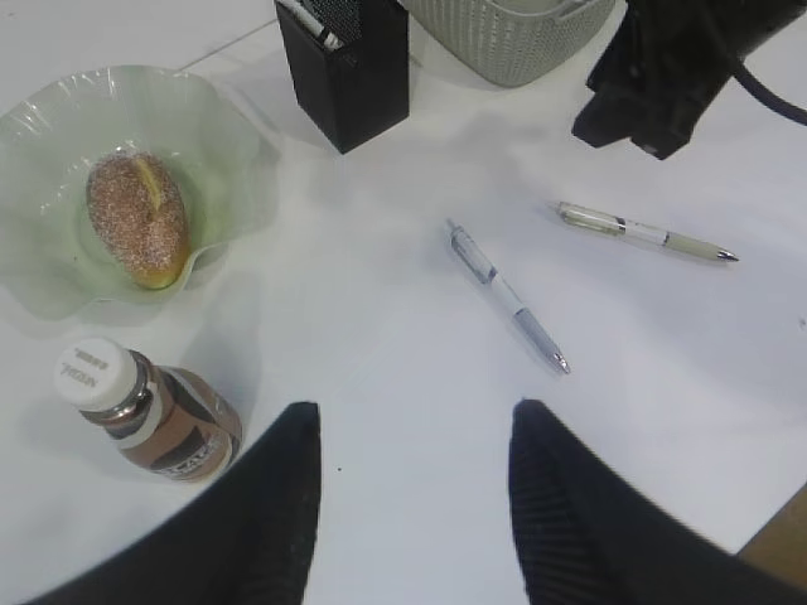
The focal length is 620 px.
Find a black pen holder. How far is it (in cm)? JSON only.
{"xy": [351, 88], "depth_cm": 47.3}
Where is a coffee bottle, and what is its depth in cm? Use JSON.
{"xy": [167, 421], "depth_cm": 32.1}
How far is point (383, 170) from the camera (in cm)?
52.1
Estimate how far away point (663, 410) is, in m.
0.43
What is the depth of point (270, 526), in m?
0.08
